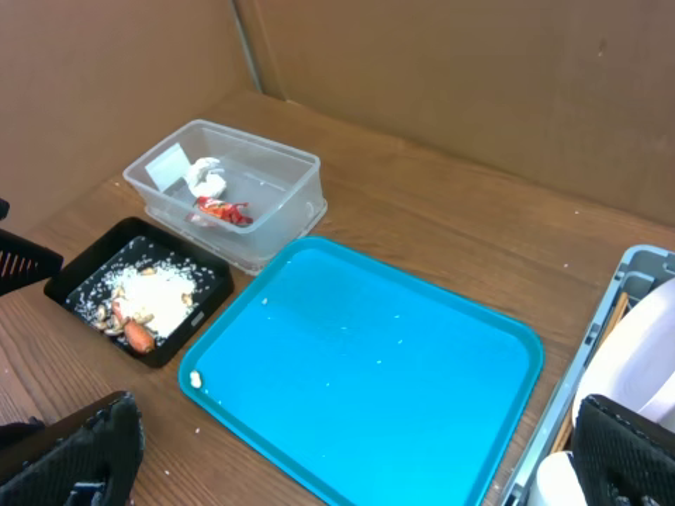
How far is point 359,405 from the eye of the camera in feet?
1.839

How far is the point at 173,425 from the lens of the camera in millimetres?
589

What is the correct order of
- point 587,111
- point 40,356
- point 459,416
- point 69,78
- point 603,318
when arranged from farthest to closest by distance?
1. point 69,78
2. point 40,356
3. point 587,111
4. point 459,416
5. point 603,318

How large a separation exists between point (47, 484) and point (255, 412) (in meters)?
0.538

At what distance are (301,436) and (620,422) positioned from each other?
517mm

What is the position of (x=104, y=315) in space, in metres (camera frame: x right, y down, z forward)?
(-0.363, 0.098, 0.725)

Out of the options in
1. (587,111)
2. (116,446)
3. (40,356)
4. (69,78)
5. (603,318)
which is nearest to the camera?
(116,446)

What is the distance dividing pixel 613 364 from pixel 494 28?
46.8 cm

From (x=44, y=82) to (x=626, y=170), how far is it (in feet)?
3.202

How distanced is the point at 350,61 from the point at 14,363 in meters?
0.753

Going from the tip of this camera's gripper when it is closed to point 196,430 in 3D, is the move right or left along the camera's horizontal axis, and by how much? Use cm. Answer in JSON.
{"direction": "left", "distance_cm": 18.1}

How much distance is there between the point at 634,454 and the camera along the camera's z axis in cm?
7.3

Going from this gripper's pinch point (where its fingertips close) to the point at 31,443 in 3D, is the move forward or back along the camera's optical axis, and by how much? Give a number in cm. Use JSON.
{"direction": "back", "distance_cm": 2.3}

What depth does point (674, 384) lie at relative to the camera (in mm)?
330

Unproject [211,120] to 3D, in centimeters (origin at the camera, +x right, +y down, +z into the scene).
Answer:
(-29.2, -31.0, 107.4)

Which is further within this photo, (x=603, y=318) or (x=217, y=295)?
(x=217, y=295)

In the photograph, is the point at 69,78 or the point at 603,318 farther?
the point at 69,78

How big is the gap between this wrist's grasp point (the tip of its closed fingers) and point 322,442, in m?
0.484

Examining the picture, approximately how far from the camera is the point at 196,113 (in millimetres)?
1081

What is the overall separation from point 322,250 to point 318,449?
307mm

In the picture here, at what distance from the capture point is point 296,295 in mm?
687

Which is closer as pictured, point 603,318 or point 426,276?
point 603,318

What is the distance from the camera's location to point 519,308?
2.005ft

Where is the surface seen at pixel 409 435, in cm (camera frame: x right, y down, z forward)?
(8.5, 21.1, 52.6)

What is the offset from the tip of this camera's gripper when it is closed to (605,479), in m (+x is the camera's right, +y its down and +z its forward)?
(0.046, 0.008, -0.013)

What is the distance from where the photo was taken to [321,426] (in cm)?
55.2

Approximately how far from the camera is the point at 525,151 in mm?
732
